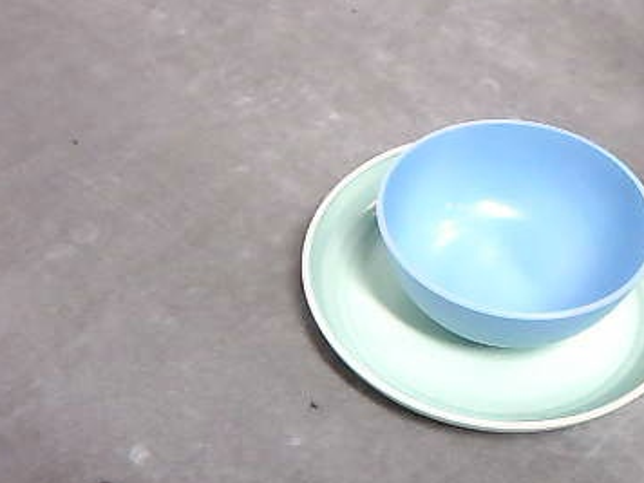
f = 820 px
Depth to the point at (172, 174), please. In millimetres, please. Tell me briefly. Looking through the camera, the point at (172, 174) is about 507 millimetres away.
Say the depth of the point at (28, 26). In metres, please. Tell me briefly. The depth of the point at (28, 26) is 0.614 metres.
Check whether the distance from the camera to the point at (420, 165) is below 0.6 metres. yes
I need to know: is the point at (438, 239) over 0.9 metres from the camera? no
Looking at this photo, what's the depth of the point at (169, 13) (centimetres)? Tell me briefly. The estimated depth of the point at (169, 13) from the camera is 62.4 centimetres.
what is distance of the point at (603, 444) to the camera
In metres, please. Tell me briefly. Relative to the camera, the point at (603, 444) sits at a depth of 0.367 metres.
